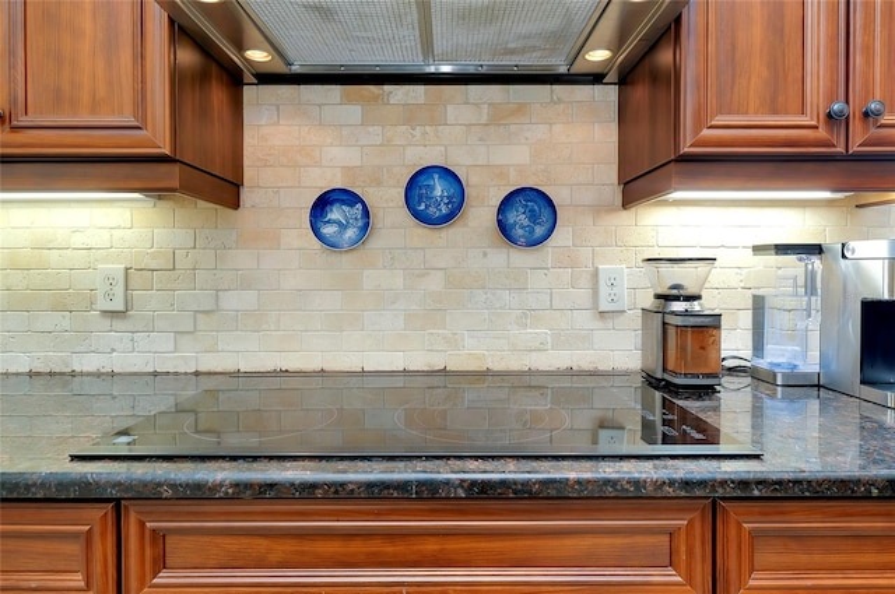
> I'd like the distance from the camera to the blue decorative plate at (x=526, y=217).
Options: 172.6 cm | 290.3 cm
172.6 cm
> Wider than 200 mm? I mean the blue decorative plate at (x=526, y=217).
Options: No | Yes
No
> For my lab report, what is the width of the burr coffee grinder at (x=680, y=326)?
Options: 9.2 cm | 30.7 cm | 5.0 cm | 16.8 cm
16.8 cm
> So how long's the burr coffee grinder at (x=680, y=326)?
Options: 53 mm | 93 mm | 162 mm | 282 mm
282 mm
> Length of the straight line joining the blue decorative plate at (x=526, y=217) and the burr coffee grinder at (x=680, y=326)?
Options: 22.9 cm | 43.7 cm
43.7 cm
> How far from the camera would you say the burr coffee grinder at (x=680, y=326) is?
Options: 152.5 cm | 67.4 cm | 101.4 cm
152.5 cm
